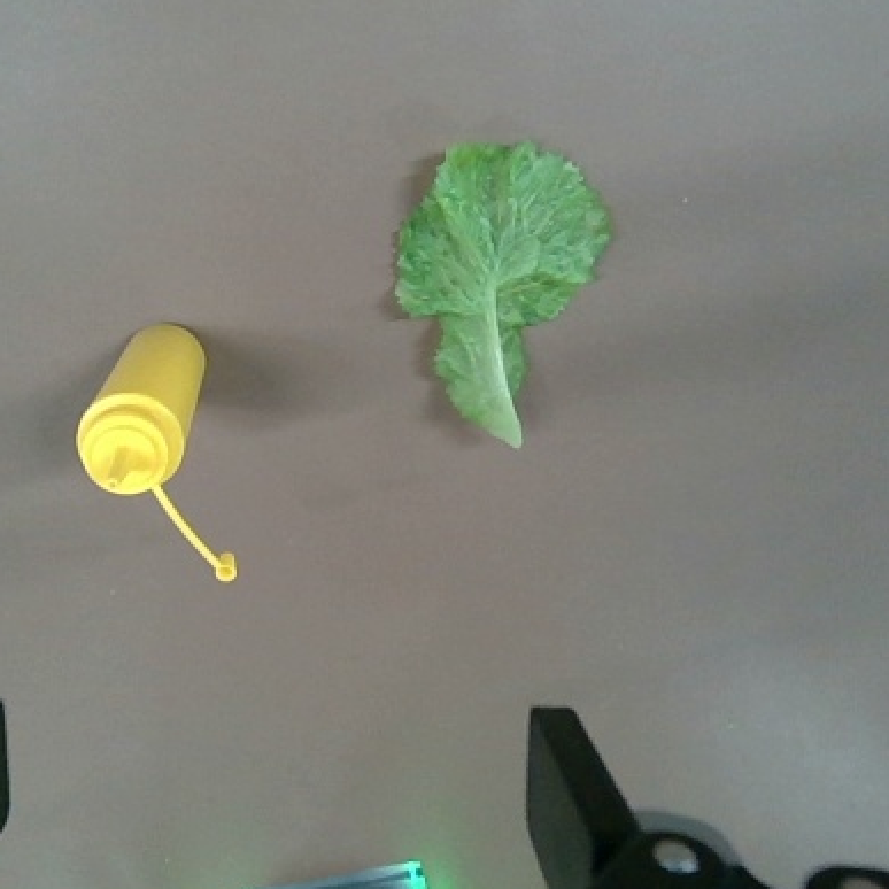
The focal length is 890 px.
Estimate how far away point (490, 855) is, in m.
0.68
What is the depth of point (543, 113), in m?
0.49
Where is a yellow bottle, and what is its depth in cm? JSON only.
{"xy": [136, 421], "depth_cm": 38.6}
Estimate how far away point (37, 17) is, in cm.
46.1
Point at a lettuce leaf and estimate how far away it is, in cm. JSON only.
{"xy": [504, 237], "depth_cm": 49.5}
